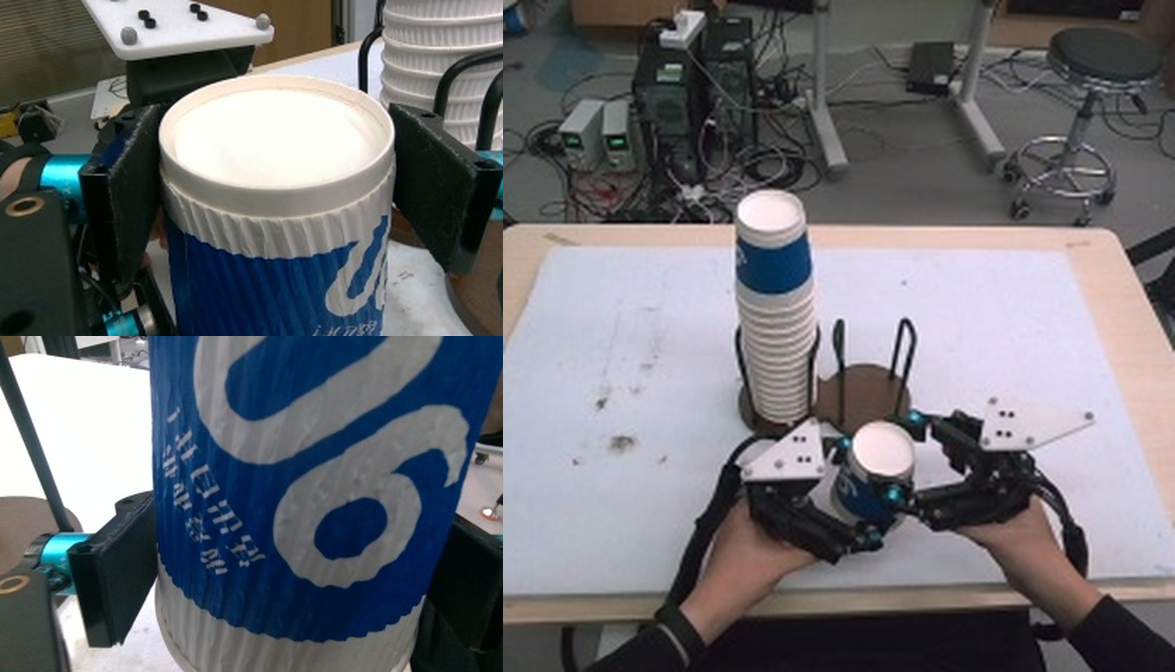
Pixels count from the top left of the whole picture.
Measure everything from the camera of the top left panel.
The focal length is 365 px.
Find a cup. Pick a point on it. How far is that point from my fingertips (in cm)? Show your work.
Where the fingertips would meet: pixel (274, 171), depth: about 11.2 cm
Cup: pixel (276, 226), depth: about 7.4 cm
Forward = object depth - fingertip depth = 7.4 - 11.2 = -3.8 cm
Right of the fingertips: about -0.2 cm
Down from the fingertips: about 0.9 cm
Straight-line distance = sqrt(forward^2 + right^2 + down^2) = sqrt((-3.8)^2 + (-0.2)^2 + 0.9^2) = 3.9 cm
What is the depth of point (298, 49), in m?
1.972
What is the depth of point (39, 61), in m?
2.159
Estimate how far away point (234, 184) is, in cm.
7.4
